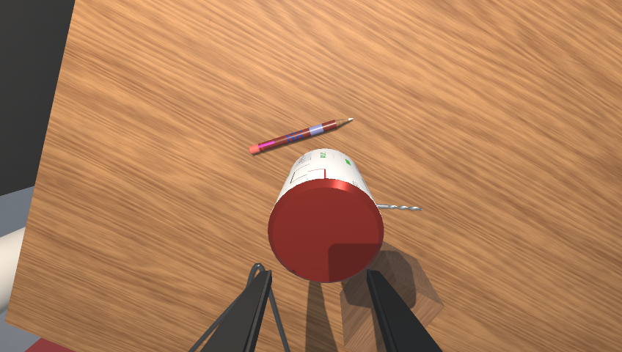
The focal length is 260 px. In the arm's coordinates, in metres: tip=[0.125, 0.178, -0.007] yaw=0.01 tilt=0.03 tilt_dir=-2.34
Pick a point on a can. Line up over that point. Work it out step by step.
Can: at (325, 219)
Where the gripper would land: (320, 228)
Offset right in the image ≈ 0.003 m
Offset up in the image ≈ 0.006 m
Image right, in the arm's axes = (cos(yaw), sin(yaw)) = (cos(0.01), sin(0.01)) = (1.000, 0.010)
Image up, in the arm's axes = (-sin(yaw), cos(yaw)) = (-0.010, 1.000)
Move = offset right × image right + offset up × image up = 0.003 × (1.000, 0.010) + 0.006 × (-0.010, 1.000) = (0.003, 0.006) m
New position = tip + move = (0.125, 0.178) + (0.003, 0.006) = (0.128, 0.184) m
Distance to move = √(0.003² + 0.006²) = 0.007 m
Lined up before moving (within 0.02 m)? 0.007 < 0.02, so yes
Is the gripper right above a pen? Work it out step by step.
Pen: at (297, 136)
Where the gripper would land: (320, 228)
Offset right in the image ≈ -0.022 m
Offset up in the image ≈ 0.043 m
Image right, in the arm's axes = (cos(yaw), sin(yaw)) = (cos(0.01), sin(0.01)) = (1.000, 0.010)
Image up, in the arm's axes = (-sin(yaw), cos(yaw)) = (-0.010, 1.000)
Move = offset right × image right + offset up × image up = -0.022 × (1.000, 0.010) + 0.043 × (-0.010, 1.000) = (-0.022, 0.043) m
New position = tip + move = (0.125, 0.178) + (-0.022, 0.043) = (0.103, 0.221) m
Distance to move = √((-0.022)² + 0.043²) = 0.048 m
Lined up (within 0.02 m)? 0.048 ≥ 0.02, so no
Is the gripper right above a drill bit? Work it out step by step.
Drill bit: at (397, 207)
Where the gripper would land: (320, 228)
Offset right in the image ≈ 0.078 m
Offset up in the image ≈ -0.032 m, after correcting for the viewing angle (in raw pixels, the point is above the landing spot)
Image right, in the arm's axes = (cos(yaw), sin(yaw)) = (cos(0.01), sin(0.01)) = (1.000, 0.010)
Image up, in the arm's axes = (-sin(yaw), cos(yaw)) = (-0.010, 1.000)
Move = offset right × image right + offset up × image up = 0.078 × (1.000, 0.010) + (-0.032) × (-0.010, 1.000) = (0.078, -0.031) m
New position = tip + move = (0.125, 0.178) + (0.078, -0.031) = (0.203, 0.147) m
Distance to move = √(0.078² + (-0.031)²) = 0.084 m
Lined up (within 0.02 m)? 0.084 ≥ 0.02, so no
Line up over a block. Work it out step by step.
Block: at (403, 281)
Where the gripper would land: (320, 228)
Offset right in the image ≈ 0.068 m
Offset up in the image ≈ -0.075 m
Image right, in the arm's axes = (cos(yaw), sin(yaw)) = (cos(0.01), sin(0.01)) = (1.000, 0.010)
Image up, in the arm's axes = (-sin(yaw), cos(yaw)) = (-0.010, 1.000)
Move = offset right × image right + offset up × image up = 0.068 × (1.000, 0.010) + (-0.075) × (-0.010, 1.000) = (0.069, -0.074) m
New position = tip + move = (0.125, 0.178) + (0.069, -0.074) = (0.194, 0.104) m
Distance to move = √(0.069² + (-0.074)²) = 0.101 m
Lined up before moving (within 0.02 m)? 0.101 ≥ 0.02, so no
